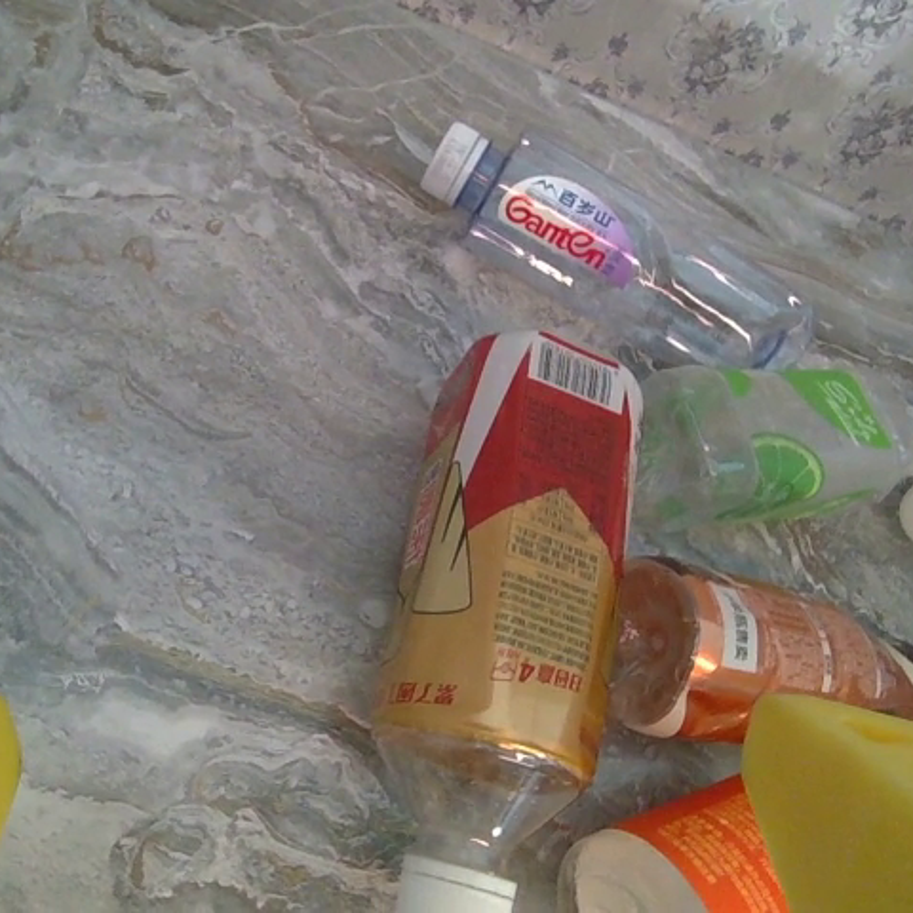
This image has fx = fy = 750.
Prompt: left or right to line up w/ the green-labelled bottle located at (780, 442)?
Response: Right, I think.

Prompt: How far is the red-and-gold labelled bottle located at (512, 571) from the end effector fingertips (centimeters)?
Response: Around 12.4cm to the red-and-gold labelled bottle located at (512, 571).

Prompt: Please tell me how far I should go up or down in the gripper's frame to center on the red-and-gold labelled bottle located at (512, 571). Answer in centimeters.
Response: The gripper's vertical error to the red-and-gold labelled bottle located at (512, 571), expressed in its own frame, is 4.8cm down.

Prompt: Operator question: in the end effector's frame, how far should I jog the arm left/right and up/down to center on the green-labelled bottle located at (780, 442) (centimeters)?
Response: The in-plane displacement from the gripper axis to the green-labelled bottle located at (780, 442) amounts to 14.9cm right and 4.1cm down.

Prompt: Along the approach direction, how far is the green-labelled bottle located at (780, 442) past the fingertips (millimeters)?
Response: The green-labelled bottle located at (780, 442) is 183mm ahead.

